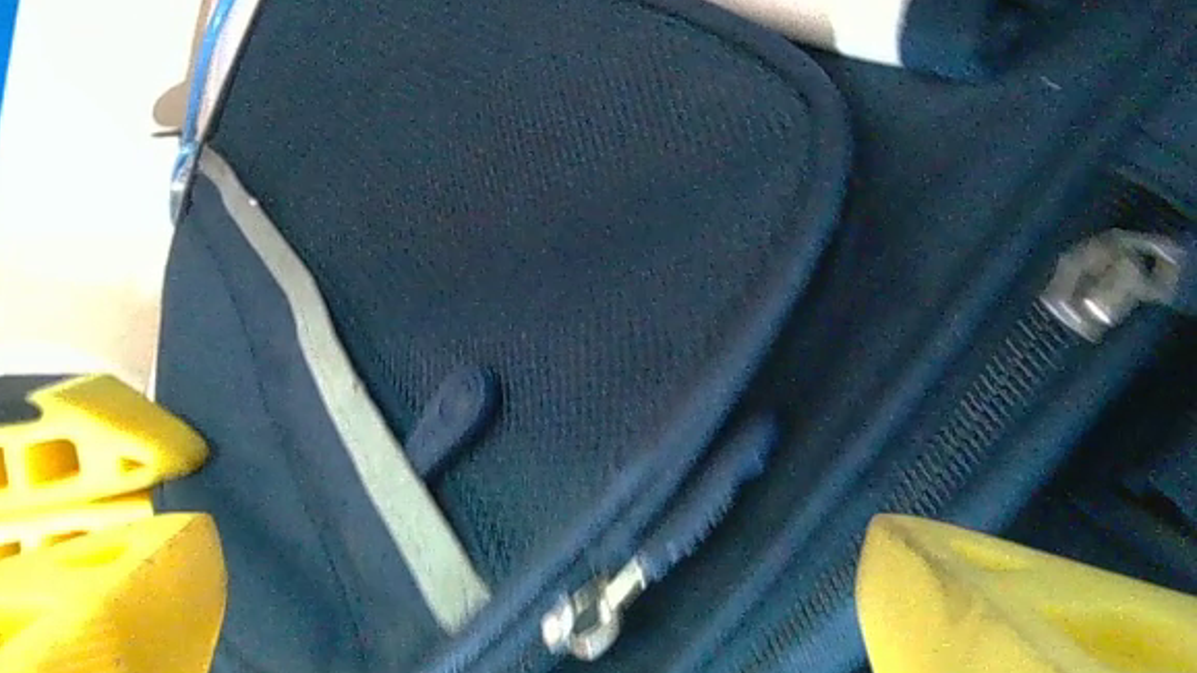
width (the silver metal zip slider at <1121, 270>):
1.1cm
